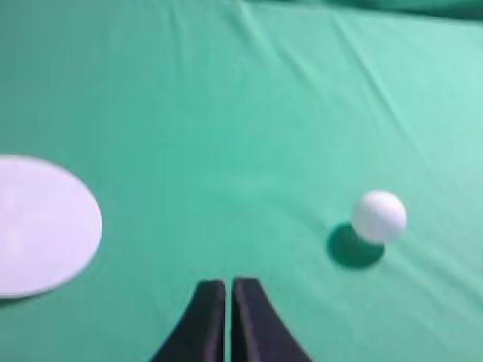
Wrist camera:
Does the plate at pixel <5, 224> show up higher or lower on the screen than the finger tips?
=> higher
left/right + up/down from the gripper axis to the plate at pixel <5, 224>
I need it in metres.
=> left by 0.148 metres and down by 0.079 metres
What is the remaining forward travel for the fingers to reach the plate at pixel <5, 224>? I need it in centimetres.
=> 21.5 centimetres
